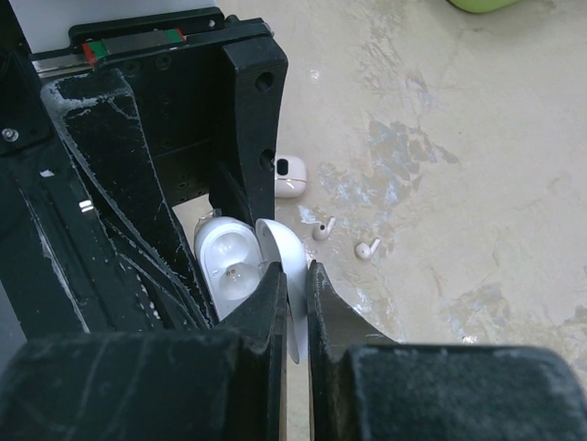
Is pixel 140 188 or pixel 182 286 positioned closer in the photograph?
pixel 140 188

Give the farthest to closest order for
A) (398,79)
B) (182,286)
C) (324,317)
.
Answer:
(398,79) → (182,286) → (324,317)

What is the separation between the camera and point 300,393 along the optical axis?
36.0 cm

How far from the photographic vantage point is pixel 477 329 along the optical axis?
0.393 metres

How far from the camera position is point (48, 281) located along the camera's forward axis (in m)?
0.346

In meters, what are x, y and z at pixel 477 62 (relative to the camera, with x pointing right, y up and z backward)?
(0.237, 0.204, -0.462)

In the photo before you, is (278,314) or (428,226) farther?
(428,226)

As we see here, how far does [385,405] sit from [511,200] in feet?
1.535

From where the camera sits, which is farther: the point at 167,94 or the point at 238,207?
the point at 238,207

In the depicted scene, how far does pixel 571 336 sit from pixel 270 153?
443 mm

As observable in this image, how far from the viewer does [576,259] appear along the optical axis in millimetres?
424

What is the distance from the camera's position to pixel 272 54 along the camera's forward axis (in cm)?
12.5

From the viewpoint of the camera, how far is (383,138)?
42.5 cm

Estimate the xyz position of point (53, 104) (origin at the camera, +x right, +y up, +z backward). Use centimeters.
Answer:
(-6.3, 3.0, -9.7)

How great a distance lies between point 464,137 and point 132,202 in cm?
42.1

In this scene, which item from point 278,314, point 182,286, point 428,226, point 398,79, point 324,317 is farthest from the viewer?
point 398,79

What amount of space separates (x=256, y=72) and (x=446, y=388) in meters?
0.116

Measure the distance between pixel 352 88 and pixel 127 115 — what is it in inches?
14.50

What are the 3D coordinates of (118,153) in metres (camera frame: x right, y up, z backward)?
(-0.054, 0.021, -0.114)

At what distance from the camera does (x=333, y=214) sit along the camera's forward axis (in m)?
0.400

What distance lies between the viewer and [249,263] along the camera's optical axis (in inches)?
5.92

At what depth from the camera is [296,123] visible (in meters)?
0.416

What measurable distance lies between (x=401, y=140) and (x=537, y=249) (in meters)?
0.207
